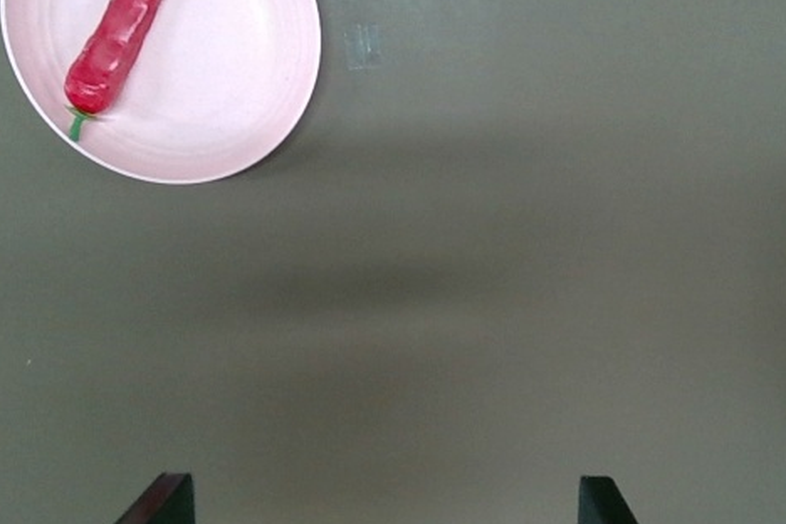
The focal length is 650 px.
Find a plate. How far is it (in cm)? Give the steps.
Location: (220, 81)
Endpoints: (2, 22), (318, 22)
Apparent size = 318 - 2 = 316 px
Physical size ≈ 19.7 cm
Depth = focal length × physical size / apparent size = 650 × 19.7 / 316 = 40.5 cm
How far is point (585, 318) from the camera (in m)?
0.540
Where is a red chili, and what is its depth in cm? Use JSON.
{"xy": [98, 73], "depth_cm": 41.9}
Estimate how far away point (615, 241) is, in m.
0.524
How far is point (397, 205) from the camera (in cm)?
49.5
